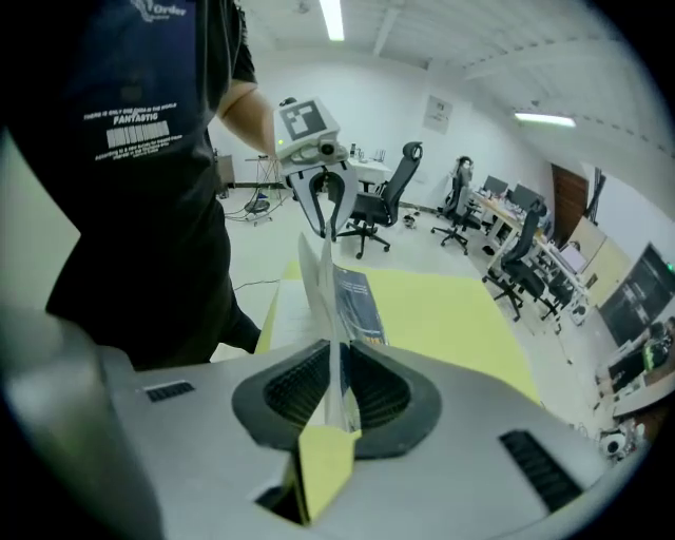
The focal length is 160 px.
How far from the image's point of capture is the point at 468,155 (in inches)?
89.05

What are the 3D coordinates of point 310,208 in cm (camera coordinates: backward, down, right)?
(-20.6, -7.7, -3.8)

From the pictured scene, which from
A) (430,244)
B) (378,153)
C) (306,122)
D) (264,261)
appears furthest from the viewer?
(378,153)

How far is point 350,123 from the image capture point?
7.432 feet

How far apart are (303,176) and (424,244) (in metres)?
2.285

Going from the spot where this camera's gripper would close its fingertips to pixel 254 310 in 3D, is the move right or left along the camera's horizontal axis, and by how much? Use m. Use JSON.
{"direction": "left", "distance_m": 0.632}

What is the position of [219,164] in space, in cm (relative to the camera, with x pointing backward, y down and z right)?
(-234.7, -196.5, -230.1)

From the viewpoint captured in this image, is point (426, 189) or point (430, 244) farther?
point (426, 189)

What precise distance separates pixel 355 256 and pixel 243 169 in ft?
10.457

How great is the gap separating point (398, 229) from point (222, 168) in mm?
3499

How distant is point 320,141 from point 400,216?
2.857 m

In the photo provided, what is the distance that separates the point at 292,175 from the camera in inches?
7.96

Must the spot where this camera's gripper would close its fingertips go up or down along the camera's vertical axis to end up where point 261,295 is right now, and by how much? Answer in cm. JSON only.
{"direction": "down", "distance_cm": 19.7}

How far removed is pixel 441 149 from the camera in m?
2.301

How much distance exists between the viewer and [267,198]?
2.611 metres

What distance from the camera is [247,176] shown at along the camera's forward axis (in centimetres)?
292.4

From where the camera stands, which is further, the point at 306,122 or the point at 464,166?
the point at 464,166

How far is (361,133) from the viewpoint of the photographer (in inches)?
92.93

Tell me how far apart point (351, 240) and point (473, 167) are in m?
2.013

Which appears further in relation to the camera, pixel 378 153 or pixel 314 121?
pixel 378 153

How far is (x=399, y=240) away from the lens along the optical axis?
206.1cm

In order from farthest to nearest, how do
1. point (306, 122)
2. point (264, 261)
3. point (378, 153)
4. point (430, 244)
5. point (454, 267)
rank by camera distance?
1. point (378, 153)
2. point (430, 244)
3. point (454, 267)
4. point (264, 261)
5. point (306, 122)

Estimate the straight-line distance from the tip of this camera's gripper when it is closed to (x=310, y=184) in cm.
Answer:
19.5

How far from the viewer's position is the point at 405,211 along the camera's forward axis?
9.679ft

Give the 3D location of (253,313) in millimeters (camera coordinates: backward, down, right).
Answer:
(-1085, 365, -638)

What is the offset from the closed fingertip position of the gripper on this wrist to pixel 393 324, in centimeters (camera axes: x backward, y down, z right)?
(-20.8, 7.2, 12.4)

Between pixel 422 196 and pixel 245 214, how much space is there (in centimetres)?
337.2
